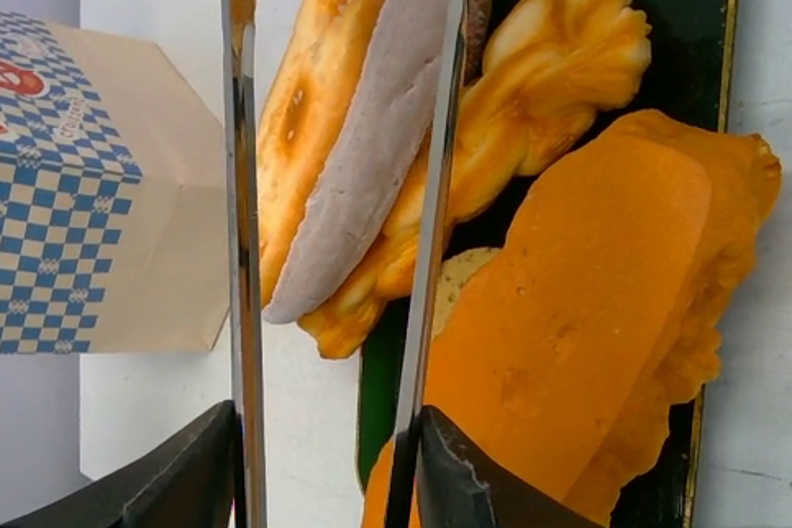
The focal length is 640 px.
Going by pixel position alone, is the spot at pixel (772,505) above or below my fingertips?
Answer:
Below.
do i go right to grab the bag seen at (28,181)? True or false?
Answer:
False.
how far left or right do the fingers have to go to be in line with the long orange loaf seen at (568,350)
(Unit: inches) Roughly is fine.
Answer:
Right by 3 in.
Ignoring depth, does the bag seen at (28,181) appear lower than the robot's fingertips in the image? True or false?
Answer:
False.
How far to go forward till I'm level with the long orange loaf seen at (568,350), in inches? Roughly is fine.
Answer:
2 in.
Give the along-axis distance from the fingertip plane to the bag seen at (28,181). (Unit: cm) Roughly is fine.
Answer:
22 cm.
